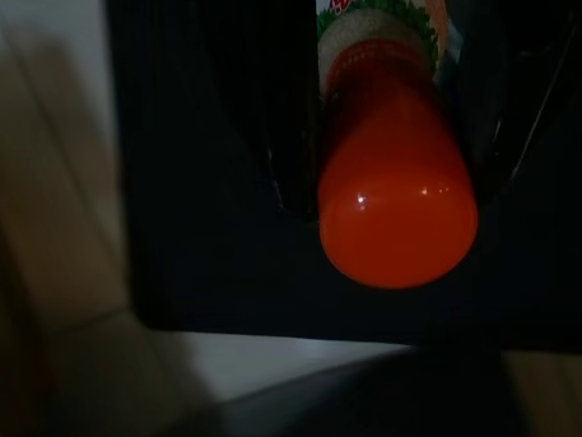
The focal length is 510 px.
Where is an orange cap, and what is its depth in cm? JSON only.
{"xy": [395, 194], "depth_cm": 7.0}
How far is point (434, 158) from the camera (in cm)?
7.1
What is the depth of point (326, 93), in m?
0.094
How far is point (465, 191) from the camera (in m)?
0.071
